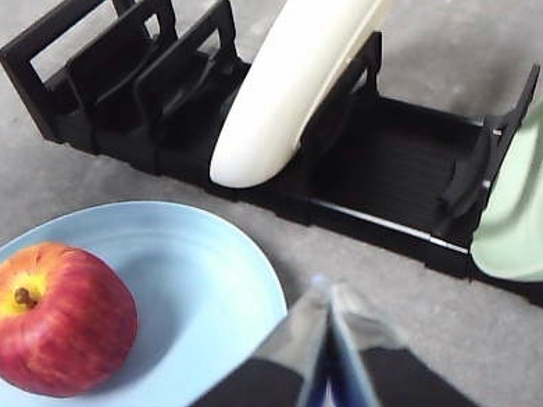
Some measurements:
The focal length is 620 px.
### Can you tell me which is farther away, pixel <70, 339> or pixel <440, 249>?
pixel <440, 249>

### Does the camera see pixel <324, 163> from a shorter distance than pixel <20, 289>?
no

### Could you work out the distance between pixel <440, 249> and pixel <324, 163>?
around 10.5 centimetres

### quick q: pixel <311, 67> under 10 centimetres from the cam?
no

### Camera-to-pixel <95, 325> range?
around 30.3 centimetres

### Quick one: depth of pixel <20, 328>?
around 29.4 centimetres

